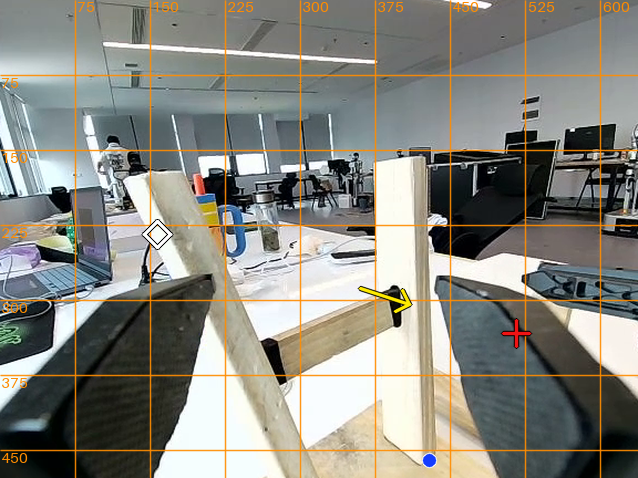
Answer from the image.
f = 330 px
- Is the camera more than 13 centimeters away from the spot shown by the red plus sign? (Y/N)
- N.
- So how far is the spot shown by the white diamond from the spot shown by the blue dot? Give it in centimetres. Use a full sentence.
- Taking depth into account, the spot shown by the white diamond and the spot shown by the blue dot are 23.4 centimeters apart.
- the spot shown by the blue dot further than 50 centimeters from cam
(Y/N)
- N.
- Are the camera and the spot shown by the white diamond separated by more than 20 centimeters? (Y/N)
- N.
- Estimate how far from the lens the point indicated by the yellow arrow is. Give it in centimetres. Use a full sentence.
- The camera is separated from the point indicated by the yellow arrow by 23.3 centimeters.
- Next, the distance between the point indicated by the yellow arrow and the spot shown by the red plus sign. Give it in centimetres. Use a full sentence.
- From the point indicated by the yellow arrow to the spot shown by the red plus sign it is 17.8 centimeters.
